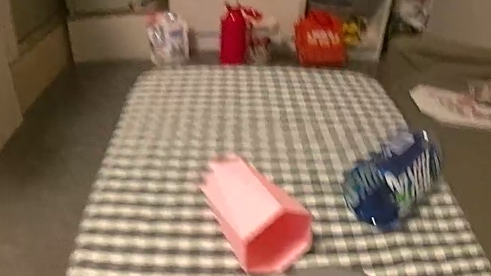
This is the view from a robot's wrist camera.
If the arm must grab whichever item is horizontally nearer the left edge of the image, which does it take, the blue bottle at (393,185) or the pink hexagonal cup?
the pink hexagonal cup
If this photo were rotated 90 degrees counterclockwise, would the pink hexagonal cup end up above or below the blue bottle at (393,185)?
below
